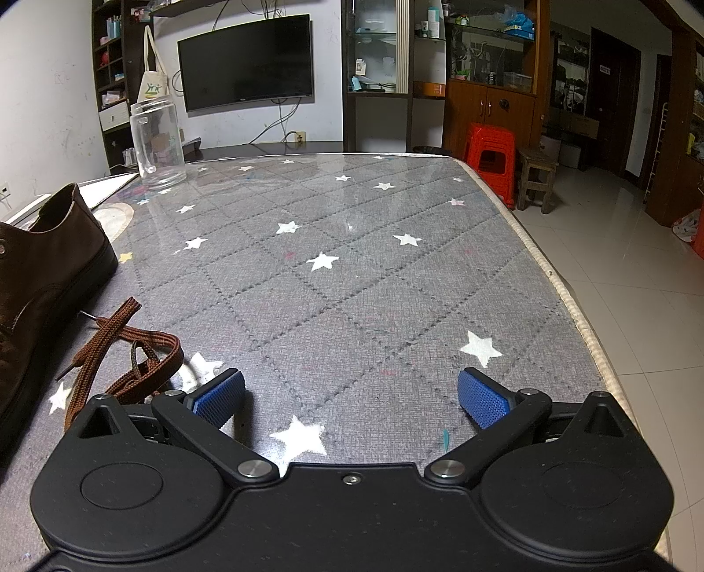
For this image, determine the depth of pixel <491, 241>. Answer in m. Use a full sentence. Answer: The camera sees pixel <491, 241> at a depth of 0.266 metres.
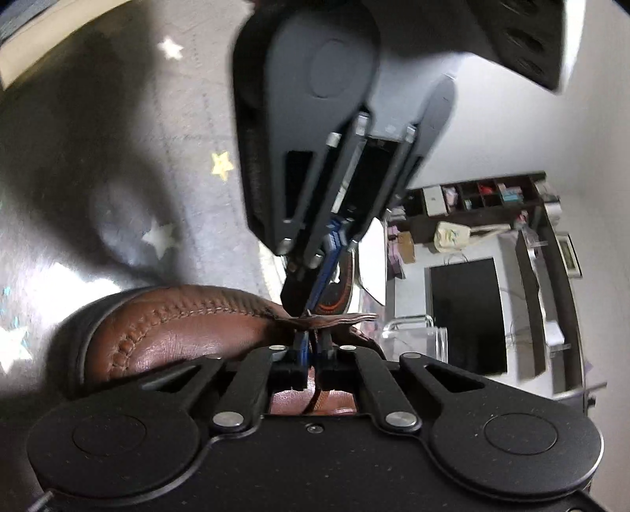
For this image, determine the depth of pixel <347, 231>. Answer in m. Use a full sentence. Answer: The camera sees pixel <347, 231> at a depth of 0.128 metres.
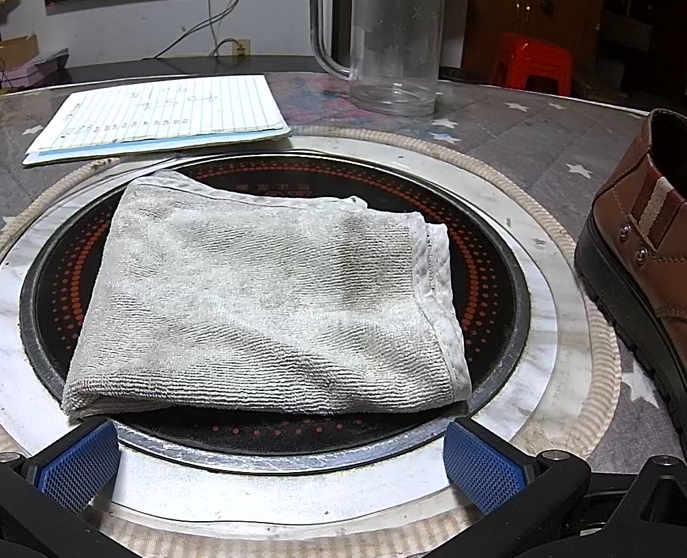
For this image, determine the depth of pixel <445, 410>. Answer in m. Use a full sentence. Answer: The camera sees pixel <445, 410> at a depth of 0.162 metres.
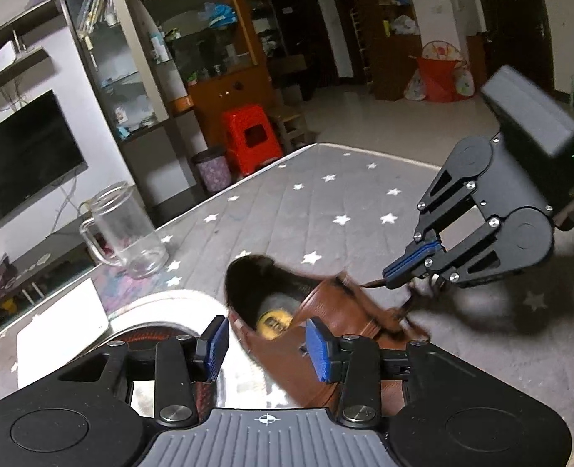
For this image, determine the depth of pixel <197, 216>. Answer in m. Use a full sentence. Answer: The camera sees pixel <197, 216> at a depth of 0.563 metres.
